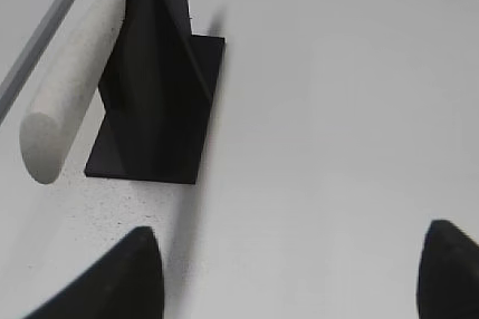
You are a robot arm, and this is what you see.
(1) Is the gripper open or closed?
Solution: Open, with fingers apart
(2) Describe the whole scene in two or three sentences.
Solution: A black upright piece with a flat base stands on a plain white surface near the top left, beside a pale rounded bar and a thin grey strip. Small dark specks are scattered on the surface below the bar. Two blurry dark gripper fingers show at the bottom corners, and the rest of the surface is mostly empty.
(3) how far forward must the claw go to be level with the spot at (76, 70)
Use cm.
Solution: 14.7
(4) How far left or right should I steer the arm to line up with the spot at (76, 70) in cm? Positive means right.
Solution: -9.7
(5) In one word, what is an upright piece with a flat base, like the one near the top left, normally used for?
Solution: Support
